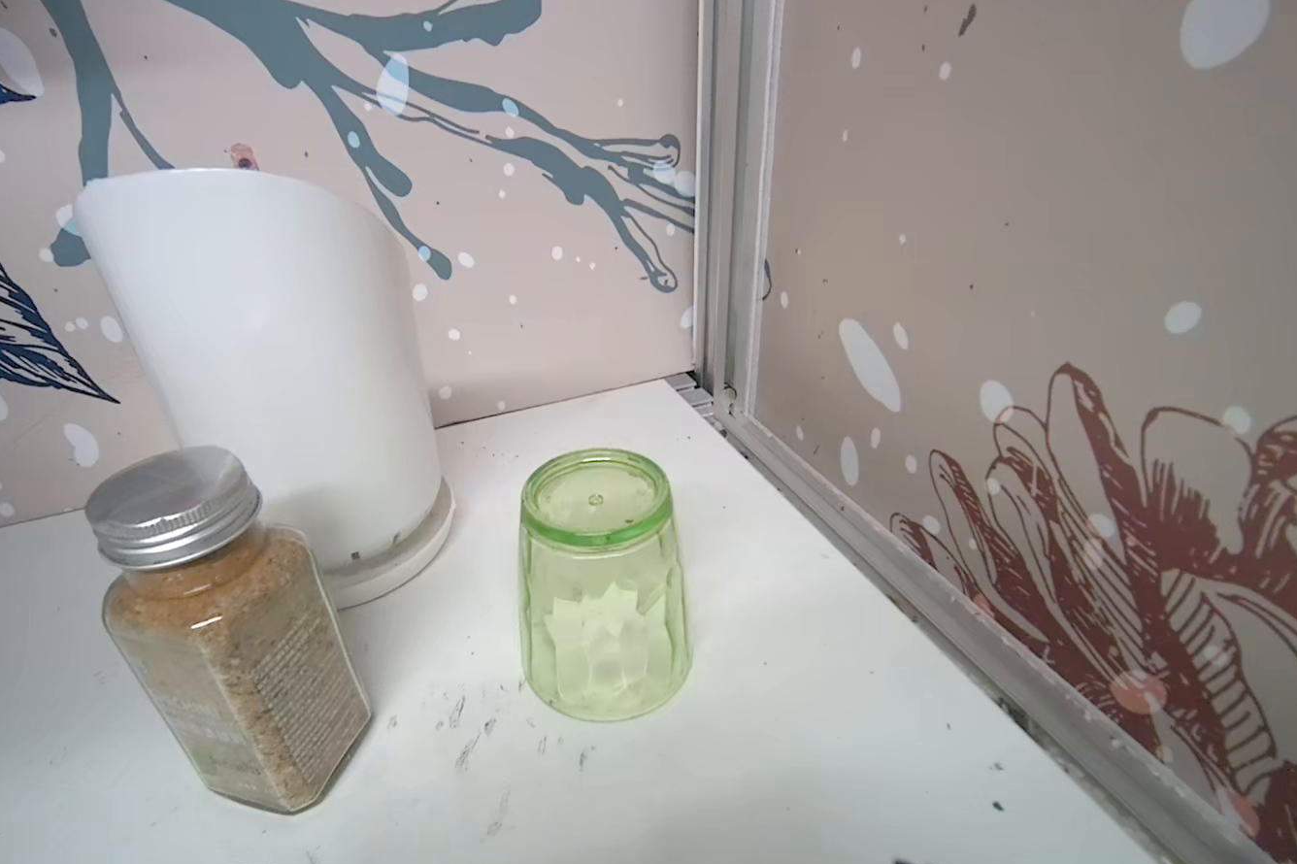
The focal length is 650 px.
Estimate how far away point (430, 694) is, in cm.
27.3
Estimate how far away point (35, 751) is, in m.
0.265
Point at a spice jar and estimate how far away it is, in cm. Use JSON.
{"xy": [219, 614], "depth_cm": 18.6}
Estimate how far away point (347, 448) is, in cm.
27.8
